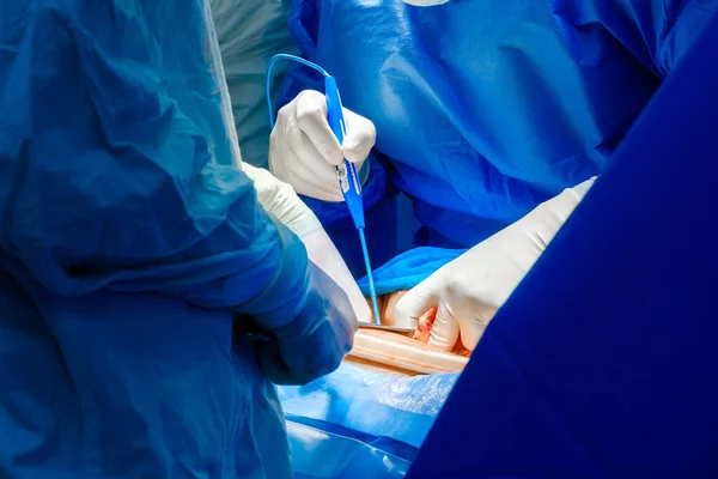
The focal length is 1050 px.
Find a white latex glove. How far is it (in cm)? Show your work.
Position in the image: (485, 274)
Edges: (399, 325), (592, 181)
Apparent span = √((592 − 399)² + (325 − 181)²) = 241 px
Real span ≈ 22.3 cm
Distance = focal length × real span ÷ apparent span = 1050 × 22.3 ÷ 241 = 97.2 cm
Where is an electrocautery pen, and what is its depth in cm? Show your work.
Position in the image: (348, 179)
Edges: (327, 76), (379, 322)
Apparent span = √((379 − 327)² + (322 − 76)²) = 251 px
Real span ≈ 26.9 cm
Distance = focal length × real span ÷ apparent span = 1050 × 26.9 ÷ 251 = 112.5 cm
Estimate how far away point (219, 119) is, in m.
0.641
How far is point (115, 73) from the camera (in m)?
0.578
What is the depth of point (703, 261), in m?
0.575
